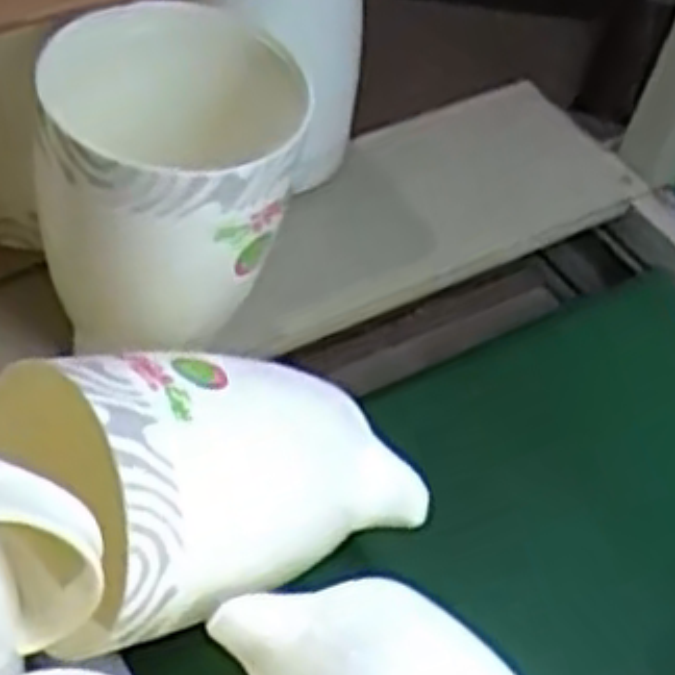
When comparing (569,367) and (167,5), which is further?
(569,367)

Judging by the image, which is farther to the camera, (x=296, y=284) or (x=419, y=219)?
(x=419, y=219)

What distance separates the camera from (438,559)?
872mm

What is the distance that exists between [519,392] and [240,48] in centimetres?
29.7

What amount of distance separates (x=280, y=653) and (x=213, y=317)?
22.6 centimetres

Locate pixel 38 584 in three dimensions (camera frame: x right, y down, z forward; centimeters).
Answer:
(-14.6, 12.1, 65.4)

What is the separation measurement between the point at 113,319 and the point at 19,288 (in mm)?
118

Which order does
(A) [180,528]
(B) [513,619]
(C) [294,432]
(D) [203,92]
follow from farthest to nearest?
(B) [513,619]
(D) [203,92]
(C) [294,432]
(A) [180,528]

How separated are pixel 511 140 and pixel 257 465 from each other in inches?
17.58

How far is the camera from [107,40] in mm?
734

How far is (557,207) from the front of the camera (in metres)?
0.998

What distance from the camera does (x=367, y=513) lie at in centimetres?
73.1

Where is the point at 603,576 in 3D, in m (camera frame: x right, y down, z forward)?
(0.169, 0.154, 0.897)

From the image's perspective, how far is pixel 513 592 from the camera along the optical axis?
35.10 inches

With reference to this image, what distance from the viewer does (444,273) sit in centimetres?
92.8

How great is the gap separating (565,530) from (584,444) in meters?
0.057

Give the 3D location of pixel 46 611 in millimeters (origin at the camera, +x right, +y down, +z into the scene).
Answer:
(-143, 135, 656)

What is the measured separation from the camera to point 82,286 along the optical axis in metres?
0.762

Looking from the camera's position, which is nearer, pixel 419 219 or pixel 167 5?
pixel 167 5

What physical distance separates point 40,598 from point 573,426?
0.397 m

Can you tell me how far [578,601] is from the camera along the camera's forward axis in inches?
35.23

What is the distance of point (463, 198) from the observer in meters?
0.987

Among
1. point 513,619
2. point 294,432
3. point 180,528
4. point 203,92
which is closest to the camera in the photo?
point 180,528
